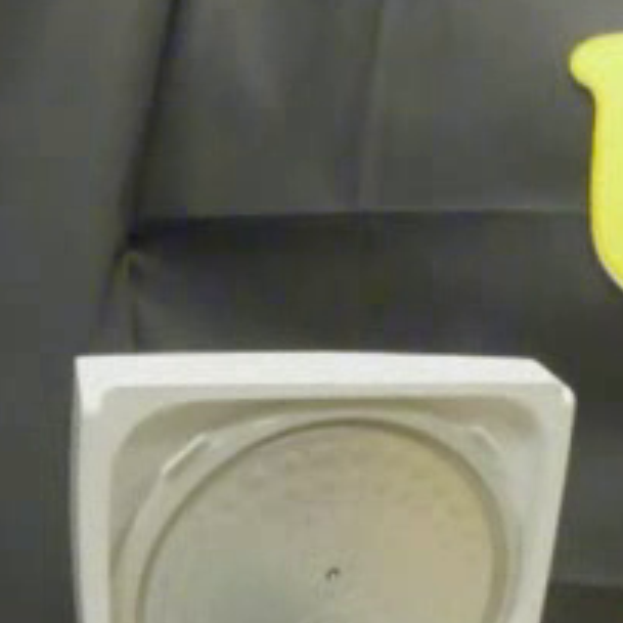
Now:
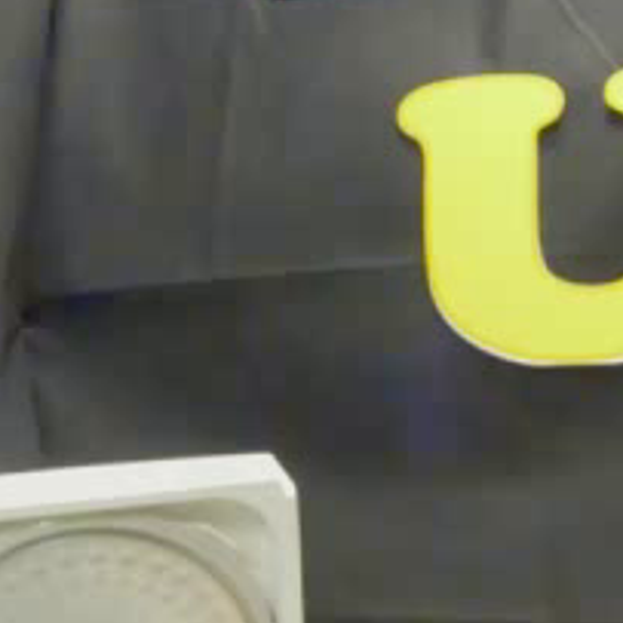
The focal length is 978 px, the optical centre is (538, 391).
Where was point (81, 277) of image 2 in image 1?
[201, 201]
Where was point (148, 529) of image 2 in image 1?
[419, 425]
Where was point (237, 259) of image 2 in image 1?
[381, 196]
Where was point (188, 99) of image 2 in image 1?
[336, 32]
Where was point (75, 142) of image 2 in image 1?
[203, 67]
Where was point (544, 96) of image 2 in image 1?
out of view
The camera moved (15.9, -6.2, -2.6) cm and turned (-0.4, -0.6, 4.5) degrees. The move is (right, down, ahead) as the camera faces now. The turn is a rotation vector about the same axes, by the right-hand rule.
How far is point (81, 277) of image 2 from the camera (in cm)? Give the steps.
Match in image 1: (201, 201)
Lens distortion: too large to triangulate
Depth: about 109.7 cm
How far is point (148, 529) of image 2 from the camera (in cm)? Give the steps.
Match in image 1: (419, 425)
Lens distortion: too large to triangulate
Depth: about 48.6 cm
